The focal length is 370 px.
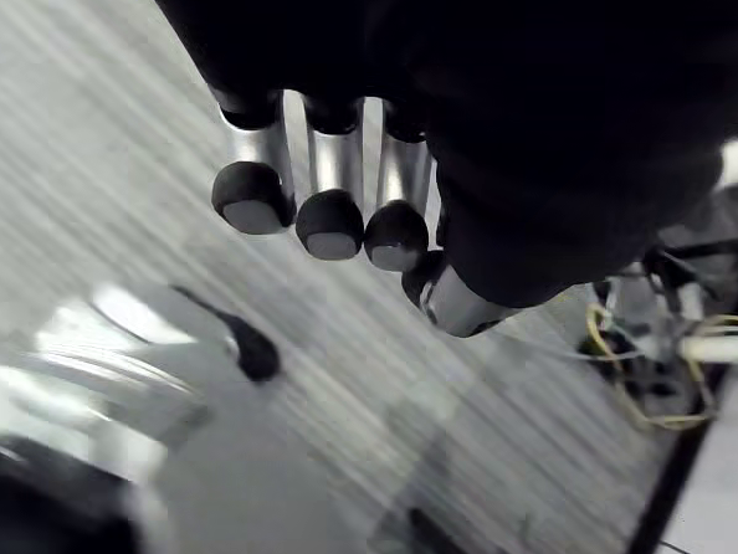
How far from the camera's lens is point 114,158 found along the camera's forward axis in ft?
1.77

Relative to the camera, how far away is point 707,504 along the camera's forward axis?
65.1cm

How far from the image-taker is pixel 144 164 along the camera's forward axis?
1.805ft

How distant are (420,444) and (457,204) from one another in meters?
0.63

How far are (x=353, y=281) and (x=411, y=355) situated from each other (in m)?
0.16

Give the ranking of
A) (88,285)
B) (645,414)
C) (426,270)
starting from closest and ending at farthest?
(426,270) < (88,285) < (645,414)

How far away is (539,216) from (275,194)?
78 mm

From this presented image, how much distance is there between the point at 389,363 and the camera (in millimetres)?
628

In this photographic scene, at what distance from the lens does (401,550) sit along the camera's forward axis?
59.1 centimetres

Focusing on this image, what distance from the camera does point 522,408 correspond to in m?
0.69

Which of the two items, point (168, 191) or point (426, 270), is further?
point (168, 191)

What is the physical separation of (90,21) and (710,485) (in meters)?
1.28

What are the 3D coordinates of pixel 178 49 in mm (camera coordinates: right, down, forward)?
(-285, -341, 588)

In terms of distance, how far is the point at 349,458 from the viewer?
23.14 inches

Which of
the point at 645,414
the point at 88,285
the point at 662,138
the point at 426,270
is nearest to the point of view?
the point at 662,138

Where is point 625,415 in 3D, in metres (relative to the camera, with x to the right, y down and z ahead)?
(0.539, 0.290, 0.763)

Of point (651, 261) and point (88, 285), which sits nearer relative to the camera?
point (88, 285)

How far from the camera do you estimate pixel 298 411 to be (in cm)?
57.3

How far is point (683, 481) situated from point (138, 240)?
1.06 metres

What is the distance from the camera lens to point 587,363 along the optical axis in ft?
2.48

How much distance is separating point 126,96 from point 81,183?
14.1 cm

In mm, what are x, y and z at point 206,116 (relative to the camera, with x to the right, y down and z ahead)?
(-243, -242, 586)

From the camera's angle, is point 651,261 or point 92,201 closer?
point 92,201
